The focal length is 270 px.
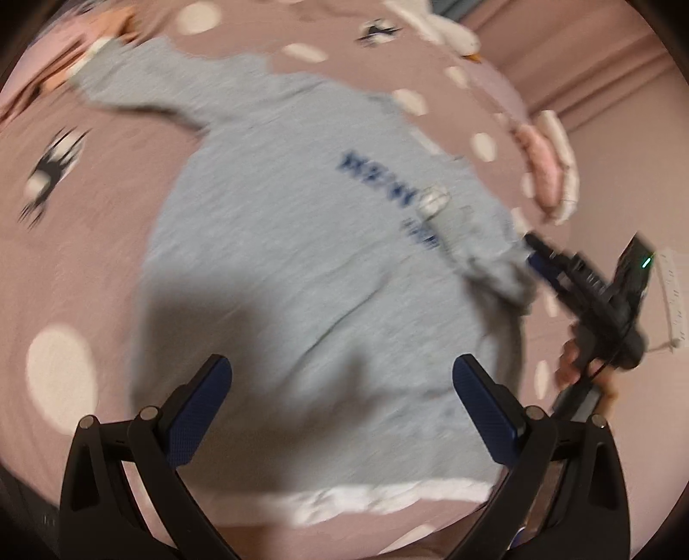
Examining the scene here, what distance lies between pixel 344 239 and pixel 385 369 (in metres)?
0.118

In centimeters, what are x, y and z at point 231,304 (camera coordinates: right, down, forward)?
(-7.8, 1.5, 17.1)

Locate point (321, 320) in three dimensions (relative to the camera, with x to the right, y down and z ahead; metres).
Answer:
(-0.018, 0.029, 0.199)

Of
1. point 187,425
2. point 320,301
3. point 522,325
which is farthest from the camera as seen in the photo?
point 522,325

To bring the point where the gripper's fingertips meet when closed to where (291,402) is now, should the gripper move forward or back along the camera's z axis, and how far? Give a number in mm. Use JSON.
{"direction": "forward", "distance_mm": 33}

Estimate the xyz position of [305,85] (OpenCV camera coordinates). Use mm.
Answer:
(-52, -256, 274)

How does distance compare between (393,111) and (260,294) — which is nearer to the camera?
(260,294)

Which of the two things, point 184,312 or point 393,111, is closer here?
point 184,312

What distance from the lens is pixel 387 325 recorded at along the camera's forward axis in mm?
226

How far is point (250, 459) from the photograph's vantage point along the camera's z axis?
0.134 meters

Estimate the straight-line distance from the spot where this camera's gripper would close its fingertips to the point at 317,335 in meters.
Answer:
0.067

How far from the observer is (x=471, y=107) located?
44.7cm

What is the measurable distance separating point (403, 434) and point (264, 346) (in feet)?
0.441

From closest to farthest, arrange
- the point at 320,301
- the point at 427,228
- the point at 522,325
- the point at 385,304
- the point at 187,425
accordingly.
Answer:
1. the point at 187,425
2. the point at 320,301
3. the point at 385,304
4. the point at 427,228
5. the point at 522,325

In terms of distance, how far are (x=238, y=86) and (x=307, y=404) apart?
33.0cm

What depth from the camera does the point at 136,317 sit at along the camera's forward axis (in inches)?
5.49

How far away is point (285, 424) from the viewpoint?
6.11 inches

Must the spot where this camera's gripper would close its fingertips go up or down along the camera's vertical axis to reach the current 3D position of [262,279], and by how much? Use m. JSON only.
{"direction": "up", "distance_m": 0.037}

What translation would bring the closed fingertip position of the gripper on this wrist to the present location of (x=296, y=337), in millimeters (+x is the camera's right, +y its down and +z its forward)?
(-35, 4, 55)

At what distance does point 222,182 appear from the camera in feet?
0.631

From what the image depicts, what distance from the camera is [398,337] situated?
227 millimetres

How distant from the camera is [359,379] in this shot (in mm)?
195

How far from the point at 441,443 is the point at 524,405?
22.8 cm

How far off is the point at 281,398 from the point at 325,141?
0.255 m

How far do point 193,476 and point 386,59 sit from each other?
62.8 centimetres

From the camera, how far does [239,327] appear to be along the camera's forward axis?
16.9cm
